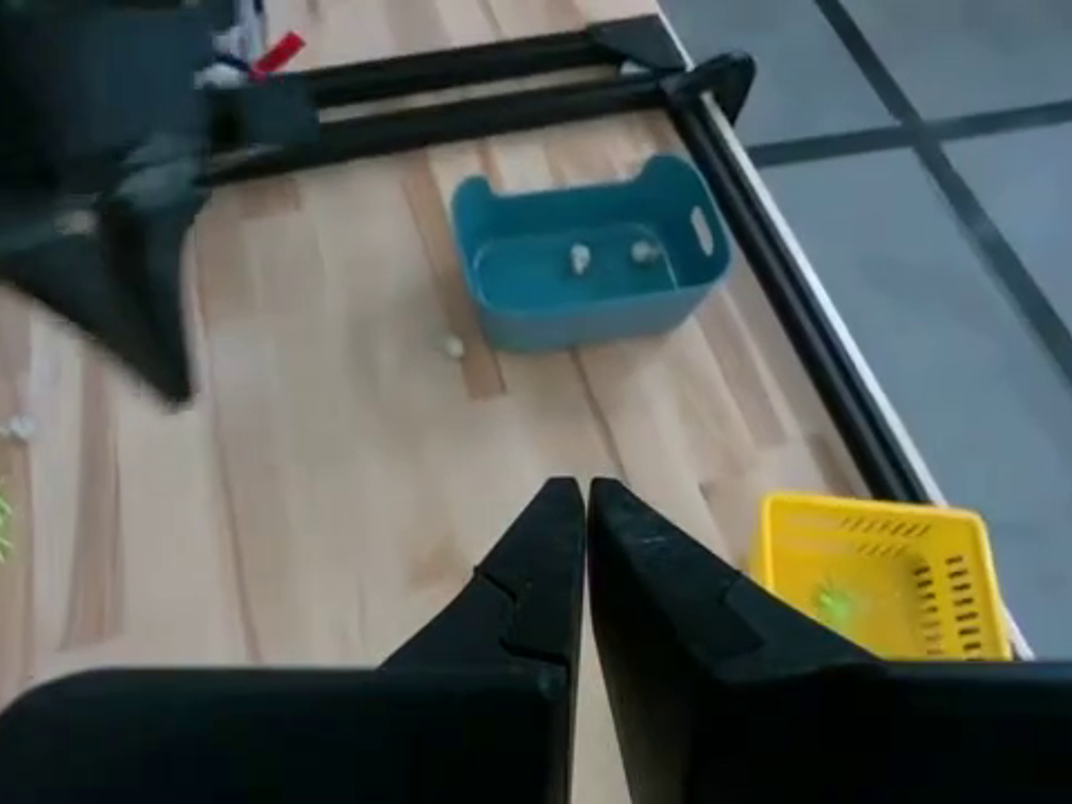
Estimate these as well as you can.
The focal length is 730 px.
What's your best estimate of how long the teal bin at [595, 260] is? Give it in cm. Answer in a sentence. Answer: It comes to about 16.2cm.
